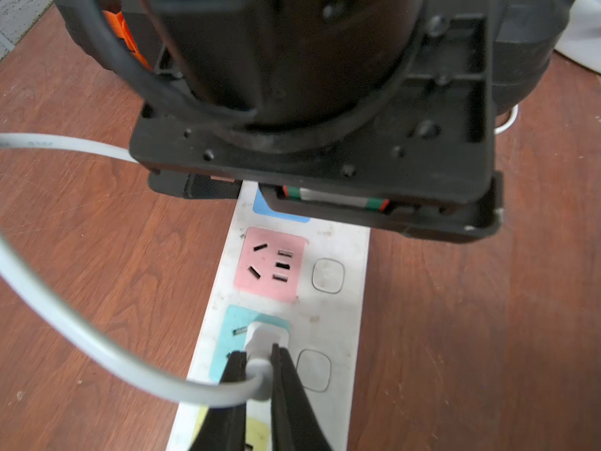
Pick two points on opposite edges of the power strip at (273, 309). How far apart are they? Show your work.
True size ≈ 7.7 cm
Edge pixels: (211, 292), (358, 334)
Size in pixels = √((358 - 211)² + (334 - 292)²) = 153 px
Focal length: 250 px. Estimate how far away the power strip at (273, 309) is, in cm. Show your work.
Depth = focal length × true size / size in pixels = 250 × 7.7 / 153 = 12.6 cm
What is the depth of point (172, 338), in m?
0.163
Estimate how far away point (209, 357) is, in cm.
12.7
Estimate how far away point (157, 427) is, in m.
0.147
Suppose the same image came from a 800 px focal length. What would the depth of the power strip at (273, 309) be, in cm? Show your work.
Depth = focal length × true size / size in pixels = 800 × 7.7 / 153 = 40.3 cm
